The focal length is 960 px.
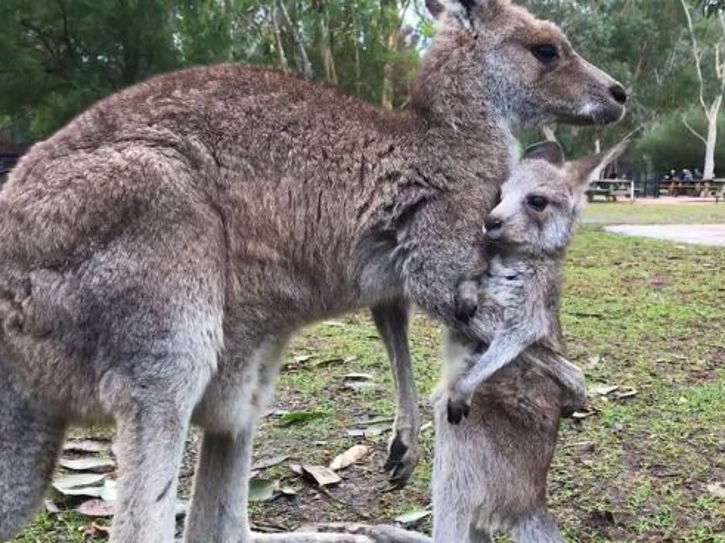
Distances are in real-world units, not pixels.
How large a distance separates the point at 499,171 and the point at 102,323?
47.5 inches

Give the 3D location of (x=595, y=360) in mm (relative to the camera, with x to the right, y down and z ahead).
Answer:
(1088, 417, 4465)

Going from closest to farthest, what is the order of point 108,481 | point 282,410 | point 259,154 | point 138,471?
point 138,471
point 259,154
point 108,481
point 282,410

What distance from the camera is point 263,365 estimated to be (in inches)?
103

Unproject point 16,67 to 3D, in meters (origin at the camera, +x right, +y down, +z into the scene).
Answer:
(-5.26, -3.11, 14.88)

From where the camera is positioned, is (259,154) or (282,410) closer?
(259,154)

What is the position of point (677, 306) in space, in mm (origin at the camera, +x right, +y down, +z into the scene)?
(1992, 220, 6044)

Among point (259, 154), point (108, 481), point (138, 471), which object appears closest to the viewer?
point (138, 471)

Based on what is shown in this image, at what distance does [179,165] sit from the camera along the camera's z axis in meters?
2.41

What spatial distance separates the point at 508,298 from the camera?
2.54 m

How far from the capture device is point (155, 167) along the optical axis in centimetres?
236

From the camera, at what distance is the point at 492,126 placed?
9.25ft

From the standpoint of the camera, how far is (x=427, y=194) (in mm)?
2624

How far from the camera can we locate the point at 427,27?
12.2 ft

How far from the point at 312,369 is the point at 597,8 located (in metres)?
28.1

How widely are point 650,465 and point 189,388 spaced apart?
163cm

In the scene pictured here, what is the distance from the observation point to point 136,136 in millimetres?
2457

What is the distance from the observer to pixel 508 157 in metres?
2.85

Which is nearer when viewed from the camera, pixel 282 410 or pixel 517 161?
pixel 517 161

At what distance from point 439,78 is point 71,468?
174 centimetres

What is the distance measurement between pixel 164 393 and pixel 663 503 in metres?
1.51

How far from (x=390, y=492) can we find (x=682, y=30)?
32.7m

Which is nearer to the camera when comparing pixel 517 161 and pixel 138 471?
pixel 138 471
